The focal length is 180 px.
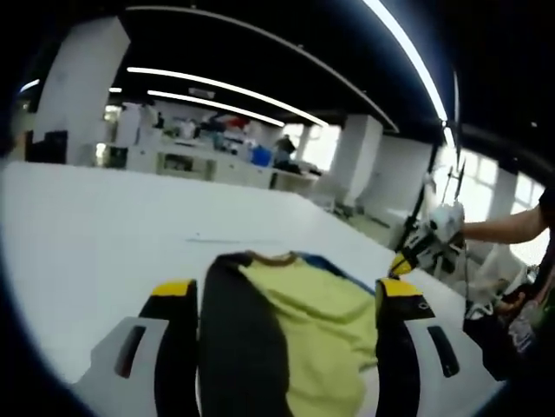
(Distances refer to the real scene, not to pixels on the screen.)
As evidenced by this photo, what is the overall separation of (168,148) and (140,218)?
1933 millimetres

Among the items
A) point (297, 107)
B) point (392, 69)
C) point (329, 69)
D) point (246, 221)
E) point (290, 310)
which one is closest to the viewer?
point (290, 310)

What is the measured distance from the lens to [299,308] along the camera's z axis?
26.6 cm

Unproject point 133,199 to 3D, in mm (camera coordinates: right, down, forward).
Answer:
(-500, -13, 457)

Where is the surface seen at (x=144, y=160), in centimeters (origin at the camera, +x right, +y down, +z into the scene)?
(-157.9, -48.3, 158.1)

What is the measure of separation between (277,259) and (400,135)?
16.642ft

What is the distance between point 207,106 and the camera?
4988 millimetres

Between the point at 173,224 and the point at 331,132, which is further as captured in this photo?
the point at 331,132

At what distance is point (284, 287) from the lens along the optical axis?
0.314 m

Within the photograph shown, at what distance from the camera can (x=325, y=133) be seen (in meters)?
5.216

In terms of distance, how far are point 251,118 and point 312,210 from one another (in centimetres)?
572.6

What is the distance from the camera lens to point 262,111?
568.9cm

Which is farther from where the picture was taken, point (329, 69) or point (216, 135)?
point (216, 135)

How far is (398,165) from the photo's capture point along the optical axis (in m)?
3.996

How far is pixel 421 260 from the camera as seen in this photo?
0.925ft

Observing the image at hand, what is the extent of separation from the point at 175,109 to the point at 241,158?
3.949m

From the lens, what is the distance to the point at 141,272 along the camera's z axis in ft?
0.761

